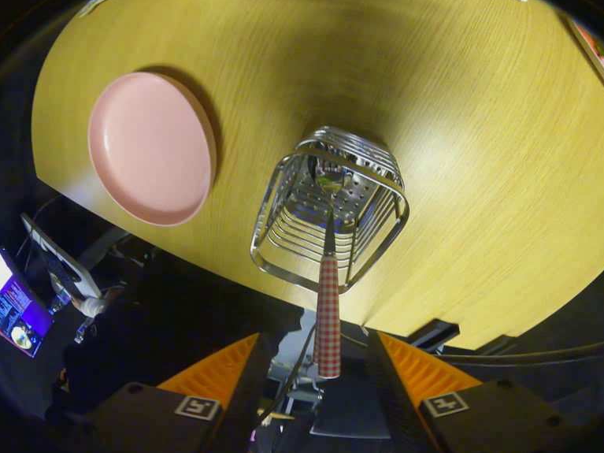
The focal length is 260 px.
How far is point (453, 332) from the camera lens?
0.995ft

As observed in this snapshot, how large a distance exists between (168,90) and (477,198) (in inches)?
12.21

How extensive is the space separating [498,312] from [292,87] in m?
0.405

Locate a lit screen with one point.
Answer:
(8, 304)

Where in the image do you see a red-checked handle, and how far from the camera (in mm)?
[326, 317], 137 mm

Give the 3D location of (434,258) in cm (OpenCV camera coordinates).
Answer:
(14.1, 3.7, 24.8)

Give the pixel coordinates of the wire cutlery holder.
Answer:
(357,197)

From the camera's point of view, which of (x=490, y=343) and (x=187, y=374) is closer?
(x=187, y=374)

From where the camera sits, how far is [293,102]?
0.188m

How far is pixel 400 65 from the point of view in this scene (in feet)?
0.469

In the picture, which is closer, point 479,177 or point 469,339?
point 479,177

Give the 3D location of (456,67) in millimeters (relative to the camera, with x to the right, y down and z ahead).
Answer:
(110, -139, 129)

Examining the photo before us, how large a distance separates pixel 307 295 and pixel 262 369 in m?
0.250

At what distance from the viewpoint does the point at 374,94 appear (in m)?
0.164

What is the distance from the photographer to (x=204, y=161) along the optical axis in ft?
0.786

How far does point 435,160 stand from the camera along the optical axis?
0.182 meters

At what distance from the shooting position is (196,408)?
0.057m

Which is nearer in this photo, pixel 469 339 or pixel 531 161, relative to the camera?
pixel 531 161

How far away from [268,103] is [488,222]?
234mm

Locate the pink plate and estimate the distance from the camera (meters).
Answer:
(153, 146), 0.247 meters

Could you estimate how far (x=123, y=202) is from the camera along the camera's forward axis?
0.965 feet
